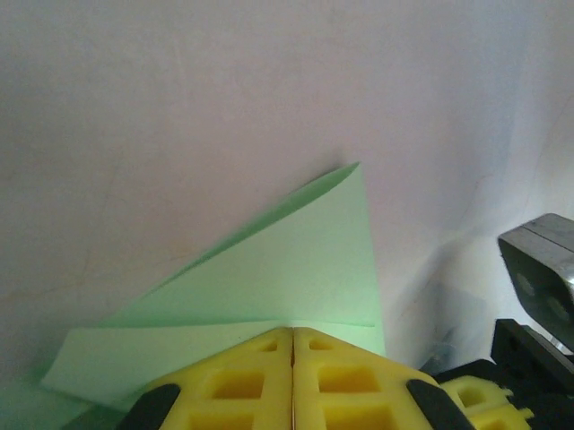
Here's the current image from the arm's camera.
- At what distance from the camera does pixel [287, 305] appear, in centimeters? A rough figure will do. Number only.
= 10
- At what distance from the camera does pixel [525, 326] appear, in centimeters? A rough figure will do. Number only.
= 18
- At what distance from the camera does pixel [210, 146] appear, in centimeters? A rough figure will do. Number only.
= 7
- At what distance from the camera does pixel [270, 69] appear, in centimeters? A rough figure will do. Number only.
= 8
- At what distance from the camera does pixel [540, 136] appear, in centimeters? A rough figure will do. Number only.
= 25
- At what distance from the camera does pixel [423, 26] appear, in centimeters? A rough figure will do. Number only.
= 12
